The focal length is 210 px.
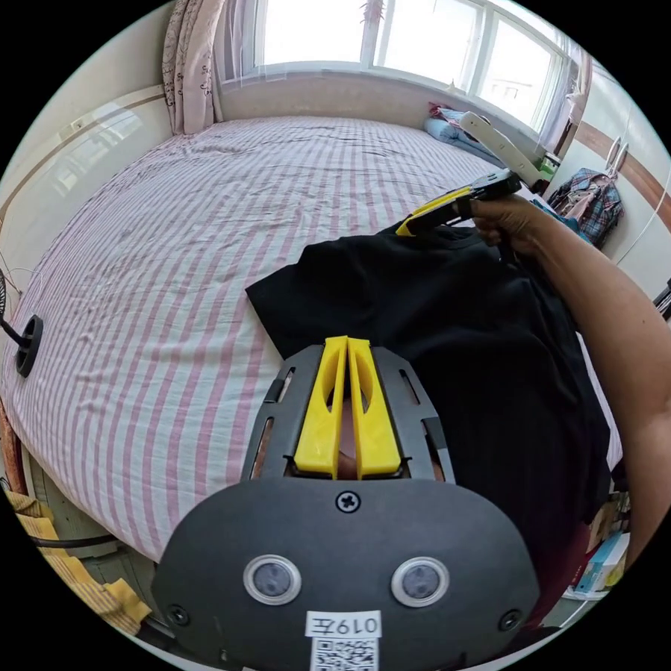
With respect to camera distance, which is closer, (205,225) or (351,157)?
(205,225)

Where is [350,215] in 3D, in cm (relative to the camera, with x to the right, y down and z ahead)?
(3.1, -26.1, 41.5)

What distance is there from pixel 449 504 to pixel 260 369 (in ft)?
0.799

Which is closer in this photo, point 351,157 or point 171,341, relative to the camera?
point 171,341

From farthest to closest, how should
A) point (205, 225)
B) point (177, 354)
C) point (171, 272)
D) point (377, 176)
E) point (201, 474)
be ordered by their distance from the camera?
point (377, 176) → point (205, 225) → point (171, 272) → point (177, 354) → point (201, 474)

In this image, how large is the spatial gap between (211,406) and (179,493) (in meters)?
0.120

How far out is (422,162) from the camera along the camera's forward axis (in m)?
0.643

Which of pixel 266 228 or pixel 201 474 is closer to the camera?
pixel 201 474

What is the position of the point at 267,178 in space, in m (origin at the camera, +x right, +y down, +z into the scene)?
(-0.198, -0.450, 0.492)

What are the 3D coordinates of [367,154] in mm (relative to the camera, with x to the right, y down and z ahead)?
(118, -698, 629)

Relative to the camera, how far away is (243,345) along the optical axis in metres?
0.263

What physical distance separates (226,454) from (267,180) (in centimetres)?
64.0

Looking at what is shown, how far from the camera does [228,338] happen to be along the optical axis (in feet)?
0.873

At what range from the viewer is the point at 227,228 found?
37.5 cm

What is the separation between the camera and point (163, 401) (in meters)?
0.215

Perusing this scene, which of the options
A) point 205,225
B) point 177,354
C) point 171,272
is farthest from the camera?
point 205,225

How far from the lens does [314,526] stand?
0.131 feet

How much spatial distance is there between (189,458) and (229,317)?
0.194 meters

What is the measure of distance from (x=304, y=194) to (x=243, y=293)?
33.1 centimetres

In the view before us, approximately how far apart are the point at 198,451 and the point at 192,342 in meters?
0.148

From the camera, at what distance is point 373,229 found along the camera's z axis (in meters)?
0.387

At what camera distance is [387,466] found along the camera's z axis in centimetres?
6.0

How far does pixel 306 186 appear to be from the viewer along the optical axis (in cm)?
47.8
